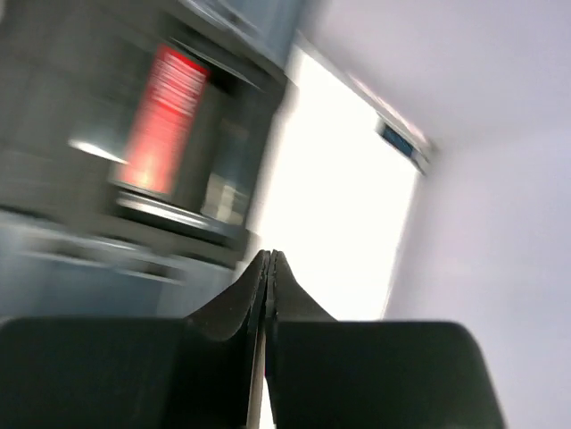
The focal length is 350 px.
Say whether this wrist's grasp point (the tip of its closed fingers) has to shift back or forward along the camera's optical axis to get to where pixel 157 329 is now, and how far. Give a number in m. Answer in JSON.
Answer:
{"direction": "back", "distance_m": 0.116}

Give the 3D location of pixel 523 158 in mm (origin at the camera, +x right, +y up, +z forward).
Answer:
(370, 95, 538)

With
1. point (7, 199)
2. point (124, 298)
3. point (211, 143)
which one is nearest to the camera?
point (7, 199)

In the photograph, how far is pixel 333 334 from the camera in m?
0.03

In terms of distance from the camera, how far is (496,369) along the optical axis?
1.490 feet

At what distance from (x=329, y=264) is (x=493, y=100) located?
14.01 inches

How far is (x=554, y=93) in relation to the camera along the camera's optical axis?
0.48 metres

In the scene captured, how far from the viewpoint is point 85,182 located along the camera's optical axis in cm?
18.5

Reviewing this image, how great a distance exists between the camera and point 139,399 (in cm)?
2.9

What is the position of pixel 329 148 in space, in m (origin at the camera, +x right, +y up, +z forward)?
(0.067, 0.109, 0.537)

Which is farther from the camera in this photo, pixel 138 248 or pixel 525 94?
pixel 525 94

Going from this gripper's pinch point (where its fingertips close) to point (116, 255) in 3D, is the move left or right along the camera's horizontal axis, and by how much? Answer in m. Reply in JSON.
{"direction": "left", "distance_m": 0.088}

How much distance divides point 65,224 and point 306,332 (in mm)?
187

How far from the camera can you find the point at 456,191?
611 mm

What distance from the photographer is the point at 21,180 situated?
0.17 meters

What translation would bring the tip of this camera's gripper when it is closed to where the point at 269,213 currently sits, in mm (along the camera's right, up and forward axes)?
(-15, 26, 329)

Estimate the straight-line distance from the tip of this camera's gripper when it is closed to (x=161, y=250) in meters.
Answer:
0.09

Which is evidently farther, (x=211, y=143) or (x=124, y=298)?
(x=211, y=143)

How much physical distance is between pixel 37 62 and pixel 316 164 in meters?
0.39

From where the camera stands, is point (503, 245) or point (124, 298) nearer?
point (124, 298)

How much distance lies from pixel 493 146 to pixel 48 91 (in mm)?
630

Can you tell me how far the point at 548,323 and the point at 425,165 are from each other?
0.34 meters

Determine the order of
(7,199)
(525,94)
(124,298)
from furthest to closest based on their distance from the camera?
(525,94)
(124,298)
(7,199)

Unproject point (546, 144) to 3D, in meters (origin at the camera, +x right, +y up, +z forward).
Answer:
(0.392, 0.113, 0.519)

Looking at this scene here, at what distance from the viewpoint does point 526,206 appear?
1.658 feet

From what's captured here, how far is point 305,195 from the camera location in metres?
0.51

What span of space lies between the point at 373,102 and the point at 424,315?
36.5cm
